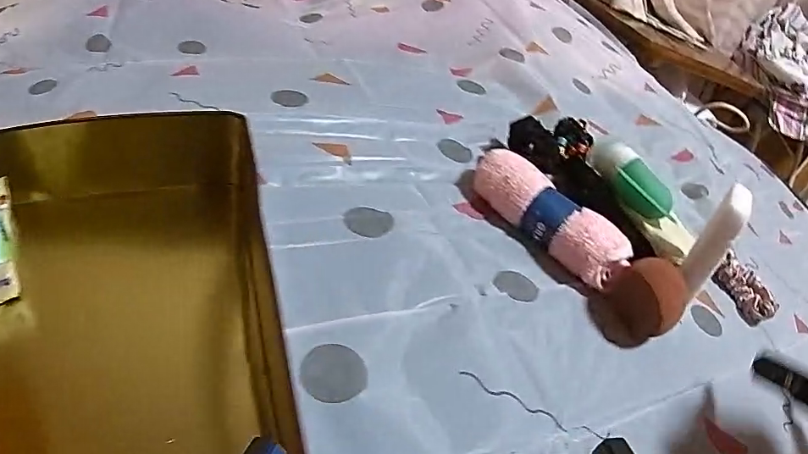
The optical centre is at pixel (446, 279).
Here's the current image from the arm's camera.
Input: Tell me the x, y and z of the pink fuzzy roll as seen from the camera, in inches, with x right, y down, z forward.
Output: (3.5, -1.7, 12.8)
